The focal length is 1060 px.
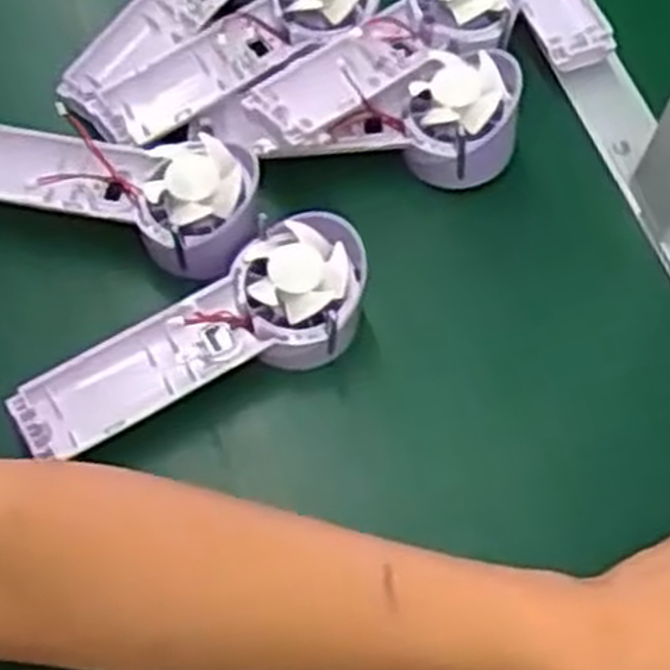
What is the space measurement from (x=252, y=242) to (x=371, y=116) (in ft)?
0.337

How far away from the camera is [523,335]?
1.919 feet

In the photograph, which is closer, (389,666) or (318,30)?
(389,666)

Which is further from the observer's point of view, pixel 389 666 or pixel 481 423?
pixel 481 423

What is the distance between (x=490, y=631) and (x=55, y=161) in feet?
1.000

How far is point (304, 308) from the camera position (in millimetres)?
488

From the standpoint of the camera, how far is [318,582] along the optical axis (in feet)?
1.276

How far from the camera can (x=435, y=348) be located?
1.863 ft

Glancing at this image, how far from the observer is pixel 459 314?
57.6 centimetres

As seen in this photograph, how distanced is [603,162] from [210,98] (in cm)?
21.9

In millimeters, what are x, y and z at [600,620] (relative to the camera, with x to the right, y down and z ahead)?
(100, 108, 400)

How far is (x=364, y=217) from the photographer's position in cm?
55.9

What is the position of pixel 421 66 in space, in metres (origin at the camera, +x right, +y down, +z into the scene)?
(0.045, -0.140, 0.552)

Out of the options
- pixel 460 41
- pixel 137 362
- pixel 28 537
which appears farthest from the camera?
pixel 460 41

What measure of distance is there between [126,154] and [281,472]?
17.6 cm

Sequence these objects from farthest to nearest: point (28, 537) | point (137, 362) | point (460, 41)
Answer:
point (460, 41) → point (137, 362) → point (28, 537)

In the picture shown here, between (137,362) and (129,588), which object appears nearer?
(129,588)

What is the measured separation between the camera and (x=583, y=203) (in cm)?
59.7

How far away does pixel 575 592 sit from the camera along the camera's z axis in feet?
1.342

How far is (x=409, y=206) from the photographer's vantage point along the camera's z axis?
1.867 ft

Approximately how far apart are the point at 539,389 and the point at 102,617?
0.942 feet

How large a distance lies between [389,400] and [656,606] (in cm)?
19.2

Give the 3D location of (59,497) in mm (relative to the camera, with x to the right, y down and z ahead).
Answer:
(-100, 59, 387)
